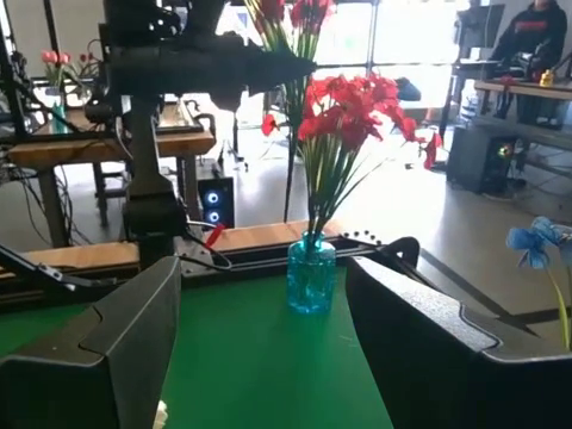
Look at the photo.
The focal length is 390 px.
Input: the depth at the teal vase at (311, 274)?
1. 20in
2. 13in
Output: 1
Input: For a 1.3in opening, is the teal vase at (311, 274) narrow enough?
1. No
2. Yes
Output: 1
